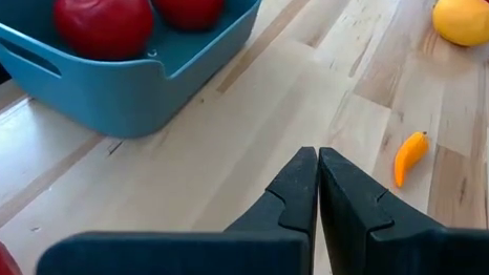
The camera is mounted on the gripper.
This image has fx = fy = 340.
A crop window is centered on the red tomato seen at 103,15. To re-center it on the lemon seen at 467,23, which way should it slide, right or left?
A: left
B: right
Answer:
B
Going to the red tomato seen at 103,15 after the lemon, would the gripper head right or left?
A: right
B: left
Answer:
B
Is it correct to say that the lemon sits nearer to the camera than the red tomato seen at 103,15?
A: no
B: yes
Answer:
A
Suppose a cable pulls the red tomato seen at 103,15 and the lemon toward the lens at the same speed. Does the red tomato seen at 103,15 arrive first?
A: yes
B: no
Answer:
A
